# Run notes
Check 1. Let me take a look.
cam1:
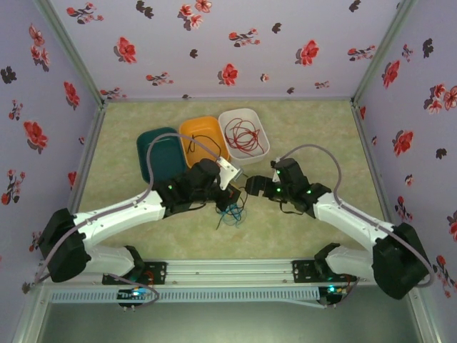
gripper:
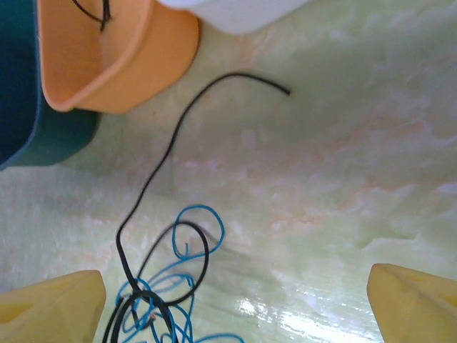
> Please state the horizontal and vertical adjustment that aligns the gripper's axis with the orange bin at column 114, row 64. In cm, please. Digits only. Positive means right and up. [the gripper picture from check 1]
[-8.4, 5.9]
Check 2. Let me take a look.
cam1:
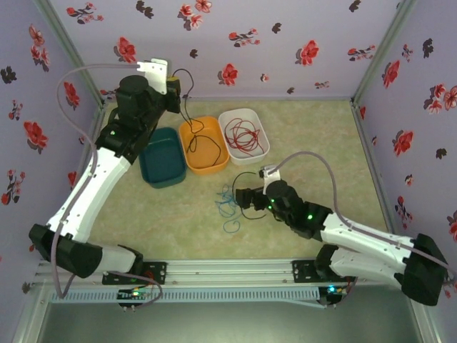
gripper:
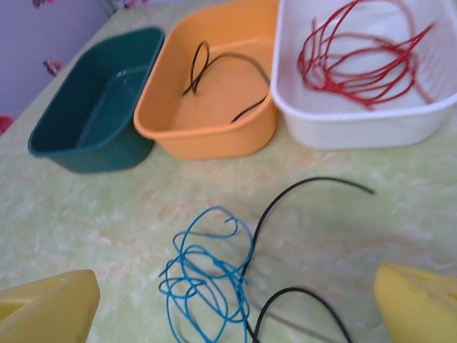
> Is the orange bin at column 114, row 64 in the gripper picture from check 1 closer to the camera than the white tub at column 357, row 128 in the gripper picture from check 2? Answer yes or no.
yes
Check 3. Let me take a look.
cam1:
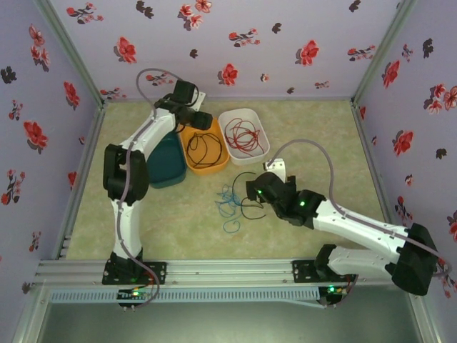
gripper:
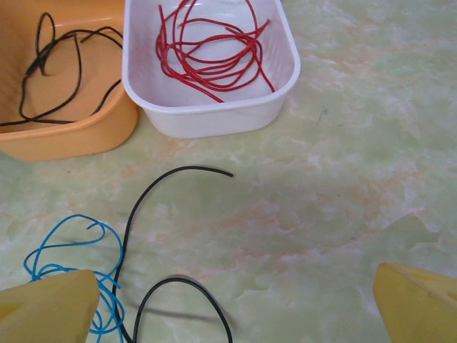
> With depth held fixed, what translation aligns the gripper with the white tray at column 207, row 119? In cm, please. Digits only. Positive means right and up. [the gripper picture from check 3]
[-2.3, 1.1]
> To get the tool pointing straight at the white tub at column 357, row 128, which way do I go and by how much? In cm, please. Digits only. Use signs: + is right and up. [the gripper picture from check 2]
[10.7, 0.6]
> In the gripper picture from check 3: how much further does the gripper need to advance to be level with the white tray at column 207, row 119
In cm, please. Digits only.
17.8
